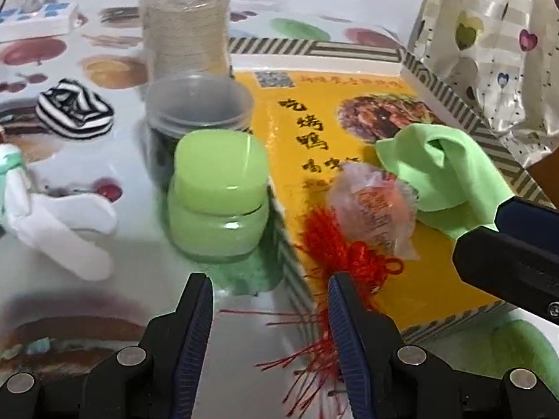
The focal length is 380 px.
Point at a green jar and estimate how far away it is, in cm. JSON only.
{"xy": [219, 190], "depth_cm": 17.5}
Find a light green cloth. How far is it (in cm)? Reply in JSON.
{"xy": [461, 190], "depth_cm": 22.4}
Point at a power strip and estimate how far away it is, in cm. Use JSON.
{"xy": [58, 18], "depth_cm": 40.8}
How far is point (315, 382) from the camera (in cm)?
16.8
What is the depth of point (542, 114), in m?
0.634
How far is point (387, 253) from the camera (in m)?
0.199
